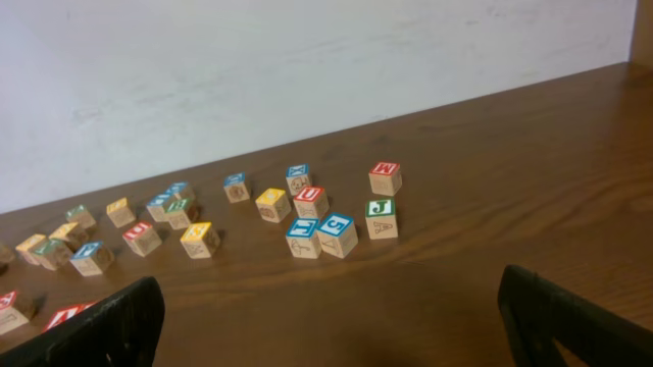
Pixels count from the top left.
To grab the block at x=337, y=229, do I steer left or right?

right

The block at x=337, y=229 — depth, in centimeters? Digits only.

33.6

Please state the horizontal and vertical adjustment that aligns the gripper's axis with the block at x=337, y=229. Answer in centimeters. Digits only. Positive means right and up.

[1.2, -11.2]

